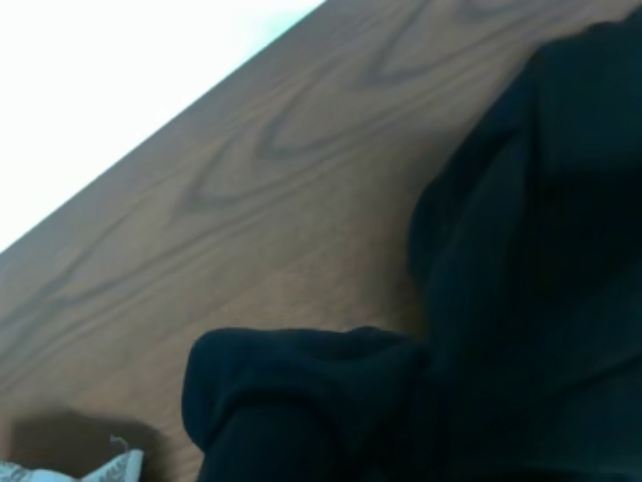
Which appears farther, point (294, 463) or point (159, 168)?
point (159, 168)

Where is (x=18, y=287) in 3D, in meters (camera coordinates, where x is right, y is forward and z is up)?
(-0.327, 0.609, -0.050)

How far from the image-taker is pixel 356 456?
3.16 inches

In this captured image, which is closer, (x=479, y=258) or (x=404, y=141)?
(x=479, y=258)

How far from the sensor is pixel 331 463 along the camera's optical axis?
79mm

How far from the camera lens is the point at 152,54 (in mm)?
511

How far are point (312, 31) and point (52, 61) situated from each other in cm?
22.9

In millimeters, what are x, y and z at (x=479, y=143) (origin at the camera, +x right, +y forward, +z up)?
(112, 418, 70)

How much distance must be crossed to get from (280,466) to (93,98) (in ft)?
1.701

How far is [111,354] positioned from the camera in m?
0.528

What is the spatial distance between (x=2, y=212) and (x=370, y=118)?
39.9 cm

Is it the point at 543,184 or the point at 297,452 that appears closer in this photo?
the point at 297,452

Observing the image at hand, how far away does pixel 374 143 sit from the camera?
0.473m

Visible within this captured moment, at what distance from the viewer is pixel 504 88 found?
43.9cm

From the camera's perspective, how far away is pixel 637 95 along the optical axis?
0.377 m

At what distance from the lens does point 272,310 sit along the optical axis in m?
0.468

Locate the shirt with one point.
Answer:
[616, 253]

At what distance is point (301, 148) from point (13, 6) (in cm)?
24.7
